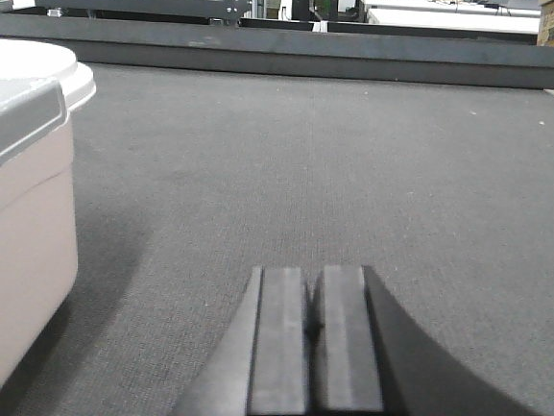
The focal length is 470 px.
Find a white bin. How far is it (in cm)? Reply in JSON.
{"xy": [45, 85], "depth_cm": 21.4}
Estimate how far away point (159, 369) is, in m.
0.269
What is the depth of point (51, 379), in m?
0.260
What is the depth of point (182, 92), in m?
0.780
